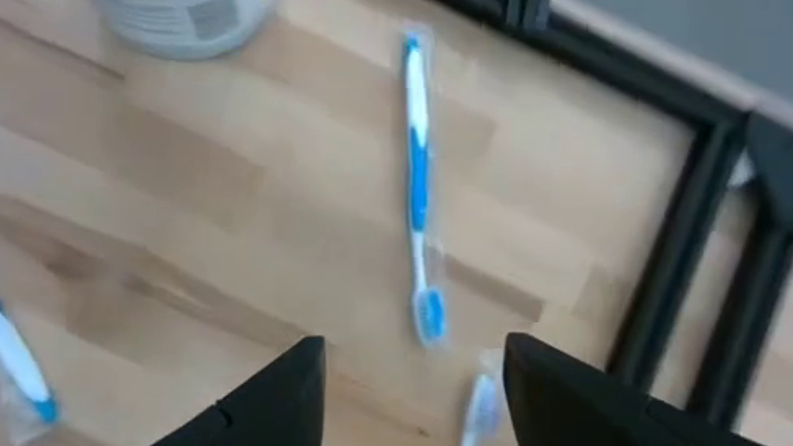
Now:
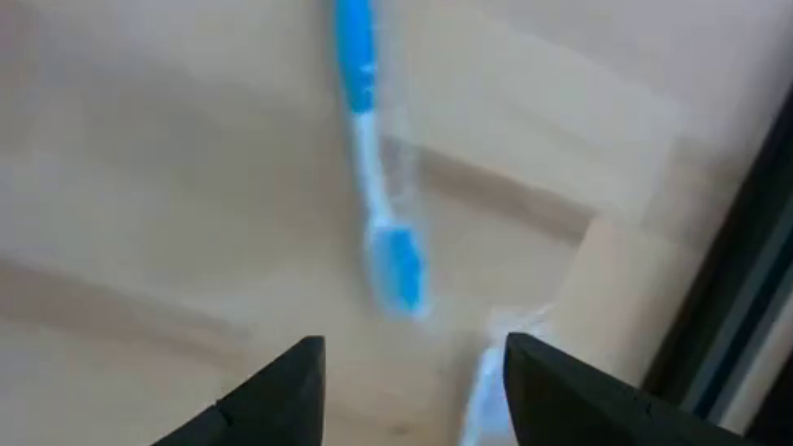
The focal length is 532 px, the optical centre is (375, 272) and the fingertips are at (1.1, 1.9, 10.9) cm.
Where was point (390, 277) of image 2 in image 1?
[426, 321]
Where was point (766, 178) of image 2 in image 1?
[643, 292]
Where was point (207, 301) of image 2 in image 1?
[318, 328]
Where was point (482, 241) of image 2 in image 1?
[479, 309]
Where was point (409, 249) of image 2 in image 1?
[438, 303]
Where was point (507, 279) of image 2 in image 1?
[493, 333]
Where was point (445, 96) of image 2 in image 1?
[462, 230]
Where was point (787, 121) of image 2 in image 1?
[652, 261]
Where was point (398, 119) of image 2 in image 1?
[436, 240]
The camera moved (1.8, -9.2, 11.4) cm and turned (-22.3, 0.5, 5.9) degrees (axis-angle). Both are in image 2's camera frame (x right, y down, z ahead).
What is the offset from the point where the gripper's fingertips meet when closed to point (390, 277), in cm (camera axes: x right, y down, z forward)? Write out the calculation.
Match in image 1: (426, 321)
Lens distortion: small
Corrected for the turn = (426, 321) rotated by (22.3, -0.5, -5.9) degrees = (417, 104)
Disparity in y = 104 - 277 = -173 px
Pixels from centre = 104 - 272 = -168 px
Depth = (focal length × move down - pixels from centre × move ahead) / disparity = (532 × (-9.2) - (-168) × 11.4) / (-173) = (-4894.4 - (-1915.2)) / (-173) = -2979.2 / (-173) = 17.2 cm
Right of the camera = (x - centre x) × depth / focal length = (390 - 375) × 17.2 / 532 = 0.5 cm
Down from the camera = (y - centre y) × depth / focal length = (277 - 272) × 17.2 / 532 = 0.2 cm
From the fingertips = (right, down, depth) - fingertips = (0.5, 0.2, 17.2) - (1.1, 1.9, 10.9) = (-0.6, -1.7, 6.3) cm
Between the fingers? no
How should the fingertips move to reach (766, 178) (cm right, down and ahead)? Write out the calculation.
Match in image 1: (643, 292)
Lens distortion: small
Corrected for the turn = (643, 292) rotated by (22.3, -0.5, -5.9) degrees = (646, 47)
Disparity in y = 47 - 178 = -131 px
Pixels from centre = 47 - 272 = -225 px
Depth = (focal length × move down - pixels from centre × move ahead) / disparity = (532 × (-9.2) - (-225) × 11.4) / (-131) = (-4894.4 - (-2565)) / (-131) = -2329.4 / (-131) = 17.8 cm
Right of the camera ≈ 13.3 cm
Down from the camera ≈ -3.2 cm
From the fingertips = (right, down, depth) - fingertips = (13.3, -3.2, 17.8) - (1.1, 1.9, 10.9) = (12.2, -5.1, 6.9) cm
Between the fingers? no
